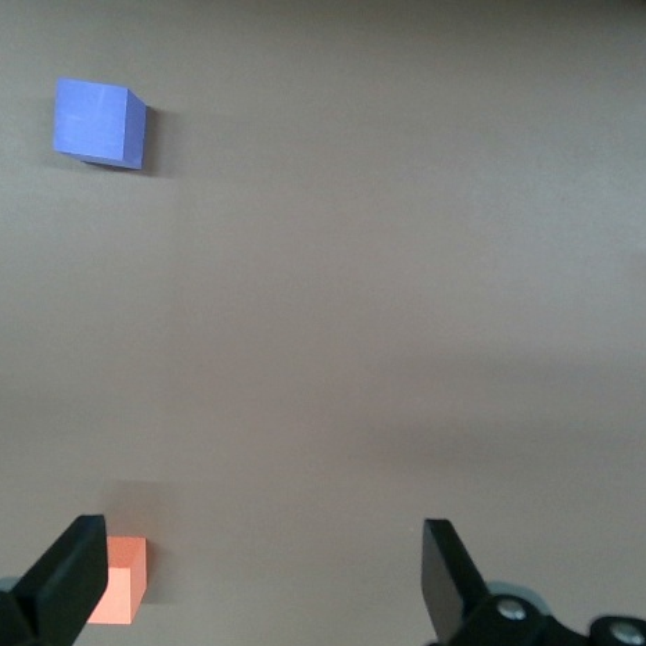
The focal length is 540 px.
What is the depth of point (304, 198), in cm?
53.0
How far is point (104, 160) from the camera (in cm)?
47.1
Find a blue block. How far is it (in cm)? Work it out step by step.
Location: (100, 117)
Edges: (56, 117), (144, 130)
Apparent size = √((144 - 56)² + (130 - 117)²) = 89 px
Physical size ≈ 7.5 cm
Distance = focal length × physical size / apparent size = 540 × 7.5 / 89 = 45.5 cm
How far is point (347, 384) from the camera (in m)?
0.564
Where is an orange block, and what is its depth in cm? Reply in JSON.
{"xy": [128, 571], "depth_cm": 53.4}
